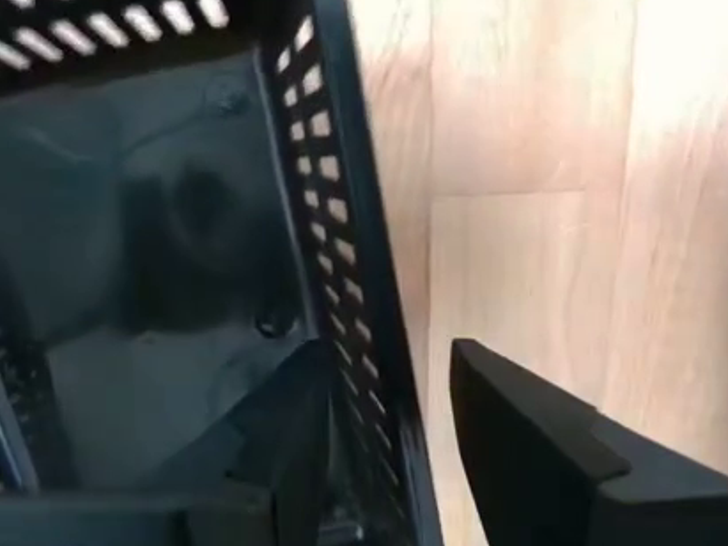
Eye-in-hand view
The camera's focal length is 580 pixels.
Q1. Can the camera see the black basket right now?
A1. Yes

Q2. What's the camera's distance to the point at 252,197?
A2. 137 mm

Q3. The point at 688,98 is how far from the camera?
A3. 136 mm

